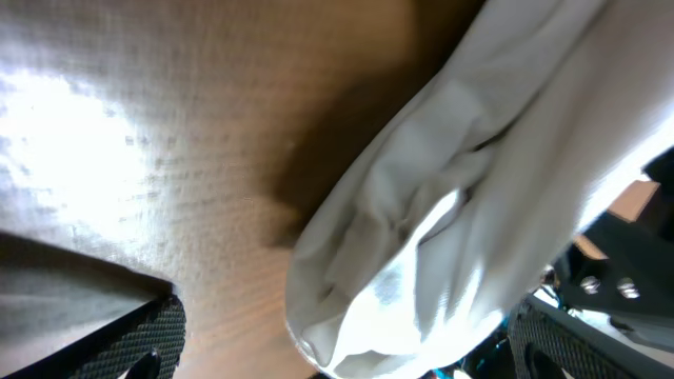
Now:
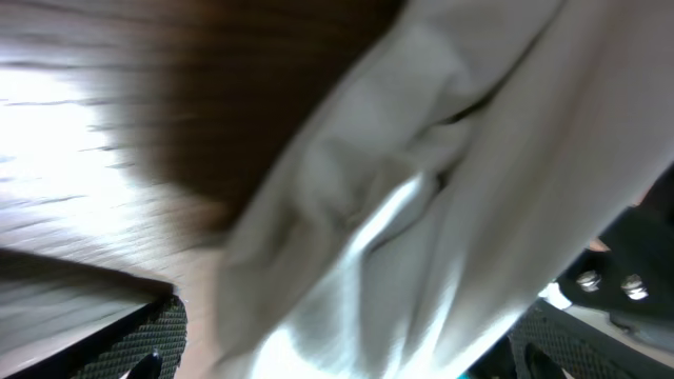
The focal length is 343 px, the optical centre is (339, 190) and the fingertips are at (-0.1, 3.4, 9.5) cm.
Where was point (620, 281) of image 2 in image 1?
[616, 283]
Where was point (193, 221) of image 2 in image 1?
[272, 224]
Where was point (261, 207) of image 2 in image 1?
[328, 214]
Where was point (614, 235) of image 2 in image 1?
[611, 245]
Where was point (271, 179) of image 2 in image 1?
[334, 192]
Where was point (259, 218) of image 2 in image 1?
[326, 222]
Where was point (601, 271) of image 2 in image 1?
[600, 276]
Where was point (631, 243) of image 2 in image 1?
[625, 251]
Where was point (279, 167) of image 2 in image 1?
[344, 184]
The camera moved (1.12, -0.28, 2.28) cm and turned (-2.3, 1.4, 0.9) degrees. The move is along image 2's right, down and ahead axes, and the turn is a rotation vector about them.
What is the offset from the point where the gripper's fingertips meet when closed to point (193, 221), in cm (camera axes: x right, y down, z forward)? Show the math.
Match in image 1: (272, 224)
Lens distortion: small
With the camera's turn undone = (272, 224) rotated by (2.3, -1.4, -0.9) degrees = (264, 211)
Shift in x = 264 - 193 = 71 px
Pixels from centre = 264 - 339 = -75 px
Depth = (focal length × move right - pixels from centre × move ahead) / shift = (343 × 1.12 - (-75) × 2.28) / 71 = (384.16 - (-171)) / 71 = 555.16 / 71 = 7.8 cm
Right of the camera = (x - centre x) × depth / focal length = (193 - 339) × 7.8 / 343 = -3.3 cm
Down from the camera = (y - centre y) × depth / focal length = (221 - 190) × 7.8 / 343 = 0.7 cm
Offset = (right, down, depth) - fingertips = (-3.3, 0.7, 7.8) - (-0.1, 3.4, 9.5) = (-3.2, -2.7, -1.7) cm
If I closed now, would that point be between the fingertips? no
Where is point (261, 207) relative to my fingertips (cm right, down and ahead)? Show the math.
Match in image 1: (328, 214)
Lens distortion: small
With the camera's turn undone = (328, 214) rotated by (2.3, -1.4, -0.9) degrees = (320, 200)
Shift in x = 320 - 261 = 59 px
Pixels from centre = 320 - 339 = -19 px
Depth = (focal length × move right - pixels from centre × move ahead) / shift = (343 × 1.12 - (-19) × 2.28) / 59 = (384.16 - (-43.32)) / 59 = 427.48 / 59 = 7.2 cm
Right of the camera = (x - centre x) × depth / focal length = (261 - 339) × 7.2 / 343 = -1.6 cm
Down from the camera = (y - centre y) × depth / focal length = (207 - 190) × 7.2 / 343 = 0.4 cm
Offset = (right, down, depth) - fingertips = (-1.6, 0.4, 7.2) - (-0.1, 3.4, 9.5) = (-1.5, -3.0, -2.3) cm
If I closed now, would that point be between the fingertips? no
